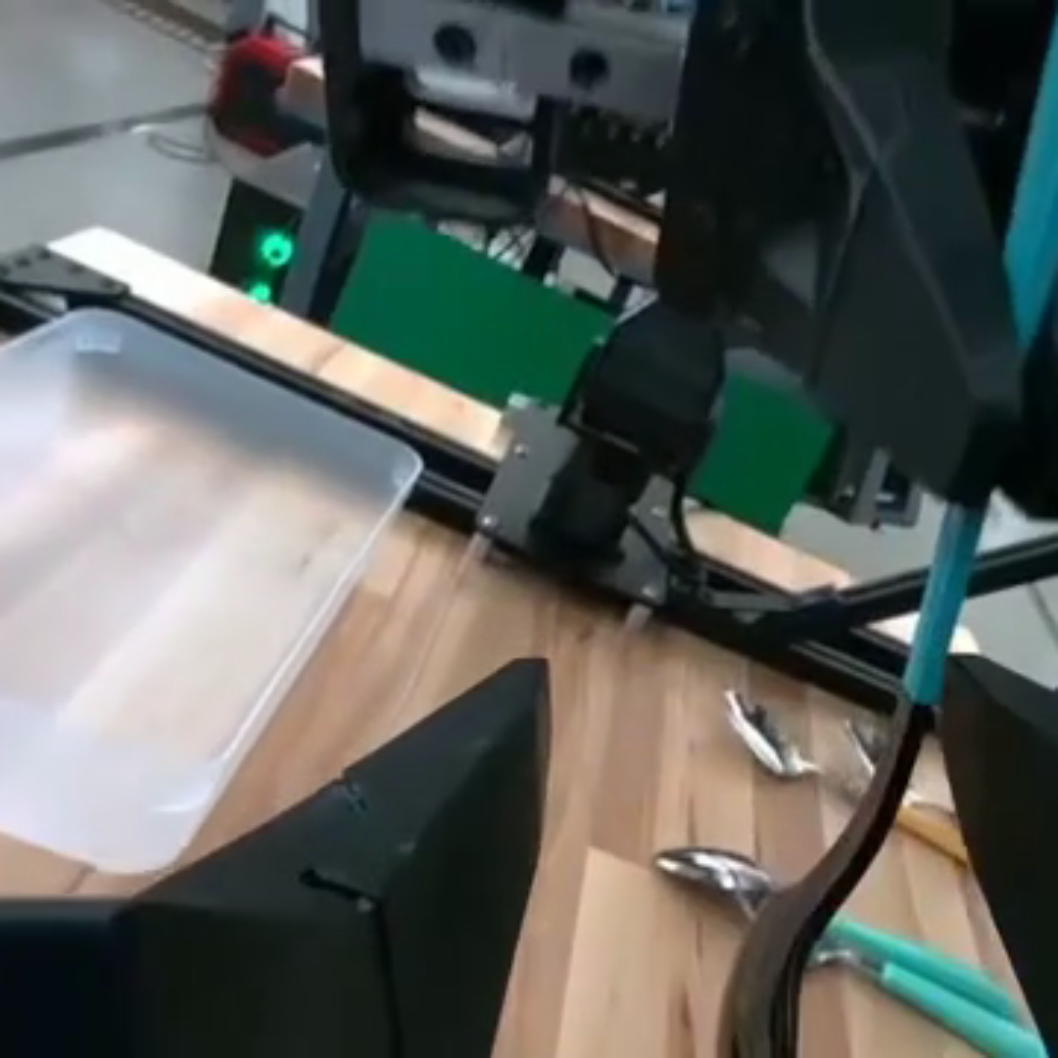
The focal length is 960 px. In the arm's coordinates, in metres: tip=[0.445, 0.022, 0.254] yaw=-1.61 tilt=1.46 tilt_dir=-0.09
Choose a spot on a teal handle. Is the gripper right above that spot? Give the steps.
Teal handle: at (900, 983)
Spot straight below the gripper: (755, 702)
Offset right in the image ~ 0.225 m
Offset up in the image ~ 0.211 m, ignoring height (the point only appears below the landing spot because of the viewpoint)
Image right, in the arm's axes = (cos(yaw), sin(yaw)) = (cos(-1.61), sin(-1.61)) = (-0.039, -0.999)
Image up, in the arm's axes = (-sin(yaw), cos(yaw)) = (0.999, -0.039)
Move = offset right * image right + offset up * image up = 0.225 * (-0.039, -0.999) + 0.211 * (0.999, -0.039) = (0.202, -0.233) m
New position = tip + move = (0.445, 0.022) + (0.202, -0.233) = (0.647, -0.211) m
Distance to move = sqrt(0.202**2 + (-0.233)**2) = 0.308 m
Lined up (within 0.02 m)? 0.308 >= 0.02, so no
